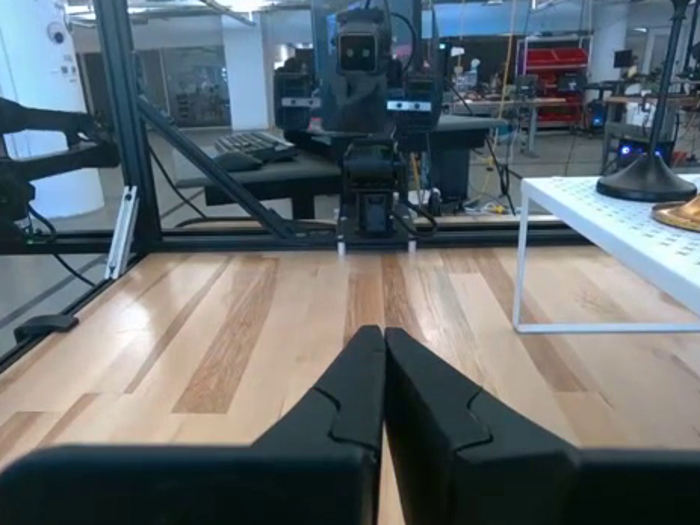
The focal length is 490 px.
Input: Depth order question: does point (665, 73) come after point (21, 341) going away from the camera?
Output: no
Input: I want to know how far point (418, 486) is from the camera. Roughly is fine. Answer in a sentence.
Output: The picture puts point (418, 486) at a depth of 7 cm.
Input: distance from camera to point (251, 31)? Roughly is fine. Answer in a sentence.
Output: Point (251, 31) appears at a camera distance of 398 cm.
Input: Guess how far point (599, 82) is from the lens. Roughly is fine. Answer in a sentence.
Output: From where the picture was taken, point (599, 82) is about 420 cm away.
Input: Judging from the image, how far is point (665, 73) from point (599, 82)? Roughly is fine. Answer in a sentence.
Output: Measured in 3D, the distance from point (665, 73) to point (599, 82) is 447 cm.
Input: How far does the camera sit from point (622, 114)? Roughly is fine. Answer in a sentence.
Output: From the lens, point (622, 114) is about 429 cm away.
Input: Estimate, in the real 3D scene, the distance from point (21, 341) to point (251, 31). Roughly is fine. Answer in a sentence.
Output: The 3D distance between point (21, 341) and point (251, 31) comes to 401 cm.
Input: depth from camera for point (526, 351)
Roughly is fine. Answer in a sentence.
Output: Point (526, 351) lies at roughly 47 cm from the camera.
